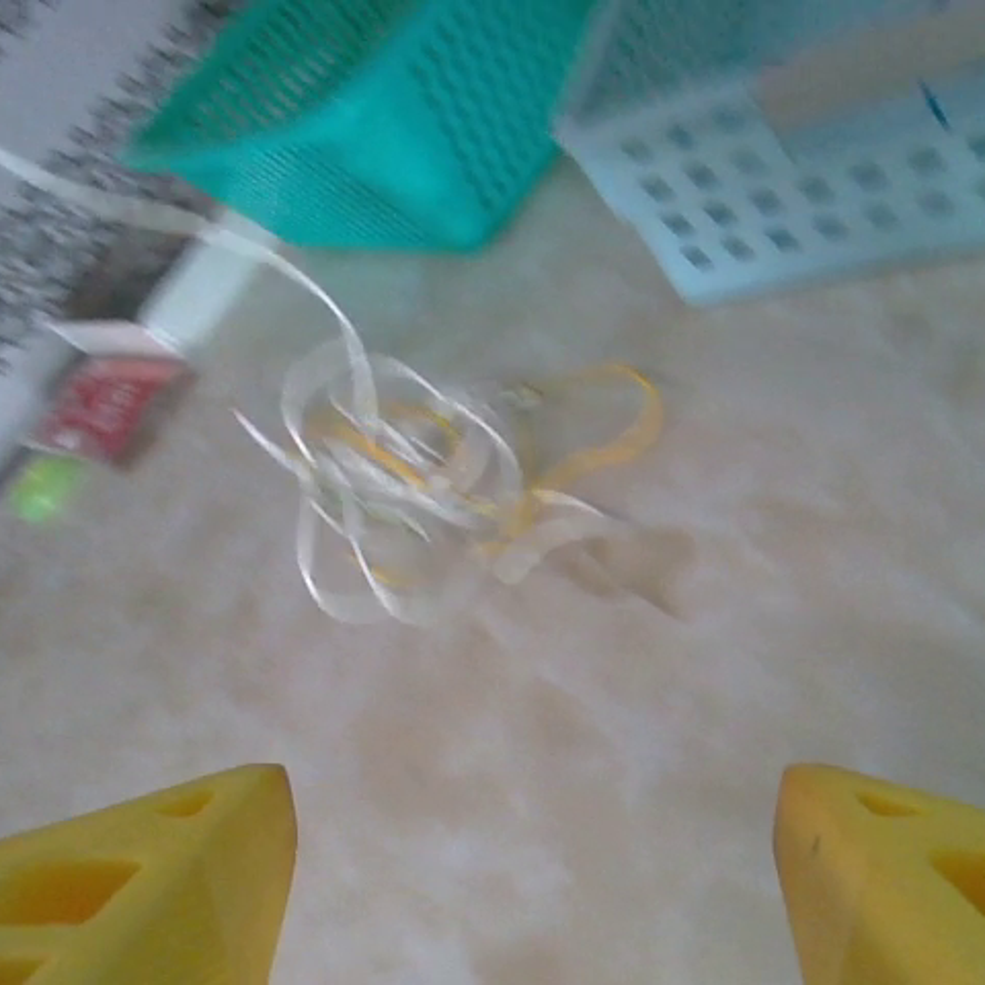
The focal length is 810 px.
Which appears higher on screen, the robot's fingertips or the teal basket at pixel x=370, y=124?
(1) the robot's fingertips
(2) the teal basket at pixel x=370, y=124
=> 2
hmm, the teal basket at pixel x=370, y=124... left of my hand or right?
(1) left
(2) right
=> 1
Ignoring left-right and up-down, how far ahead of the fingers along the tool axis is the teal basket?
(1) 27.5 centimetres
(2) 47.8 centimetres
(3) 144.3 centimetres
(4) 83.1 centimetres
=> 1
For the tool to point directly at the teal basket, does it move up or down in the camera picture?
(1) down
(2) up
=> 2
